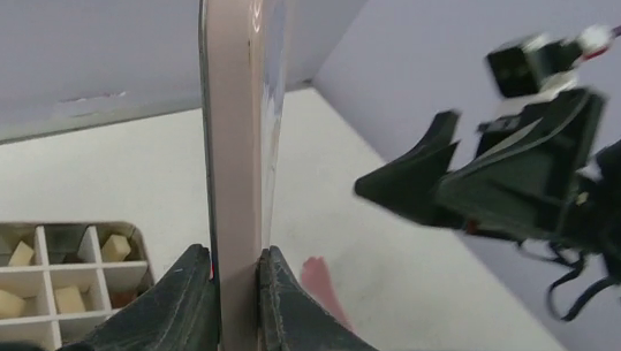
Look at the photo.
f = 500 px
Camera-to-surface at (243,114) range?
11.7cm
Give me the range from the camera to the surface at (540,47).
38.7cm
Could you estimate how far the surface at (527,101) is from the camera?
39.8cm
What's the distance from my viewpoint to the surface at (9,228)?
39.5cm
How far away from the viewer does the surface at (236,341) sit?
13.1cm
whats closer to the camera the surface at (528,205) or the surface at (491,134)
the surface at (528,205)
The surface at (243,114) from the surface at (528,205), distance?
26.1cm
